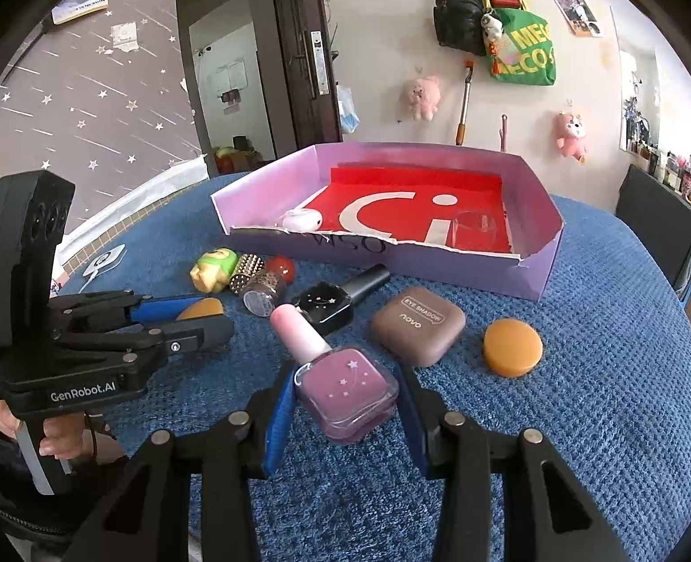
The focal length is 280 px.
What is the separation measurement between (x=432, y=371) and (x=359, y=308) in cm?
6.7

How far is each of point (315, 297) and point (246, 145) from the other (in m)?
3.679

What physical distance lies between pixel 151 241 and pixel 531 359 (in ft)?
1.576

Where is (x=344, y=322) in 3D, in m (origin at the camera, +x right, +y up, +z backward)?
(-0.001, -0.026, -0.169)

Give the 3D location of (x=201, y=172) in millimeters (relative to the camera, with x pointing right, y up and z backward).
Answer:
(-469, 364, -759)

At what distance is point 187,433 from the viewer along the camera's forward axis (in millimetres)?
118

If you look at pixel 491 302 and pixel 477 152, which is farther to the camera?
pixel 477 152

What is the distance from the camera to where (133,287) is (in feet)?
0.835

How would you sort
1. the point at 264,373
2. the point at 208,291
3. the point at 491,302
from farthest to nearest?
1. the point at 208,291
2. the point at 491,302
3. the point at 264,373

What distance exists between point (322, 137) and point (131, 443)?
2.881 ft

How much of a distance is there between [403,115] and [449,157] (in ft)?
3.434

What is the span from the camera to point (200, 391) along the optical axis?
14.1 cm

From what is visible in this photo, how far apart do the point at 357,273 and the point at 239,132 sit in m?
3.662

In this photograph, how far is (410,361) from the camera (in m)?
0.139

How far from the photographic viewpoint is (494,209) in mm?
281

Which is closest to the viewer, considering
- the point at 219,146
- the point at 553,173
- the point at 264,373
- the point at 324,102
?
the point at 264,373

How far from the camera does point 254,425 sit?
0.233 feet

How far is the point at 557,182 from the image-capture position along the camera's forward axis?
954mm

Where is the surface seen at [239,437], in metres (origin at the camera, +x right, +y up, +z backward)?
(-0.030, -0.044, -0.065)

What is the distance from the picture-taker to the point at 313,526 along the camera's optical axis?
0.260 feet

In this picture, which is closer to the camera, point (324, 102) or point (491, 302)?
point (491, 302)

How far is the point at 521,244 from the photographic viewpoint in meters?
0.224

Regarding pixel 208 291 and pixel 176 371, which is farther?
pixel 208 291
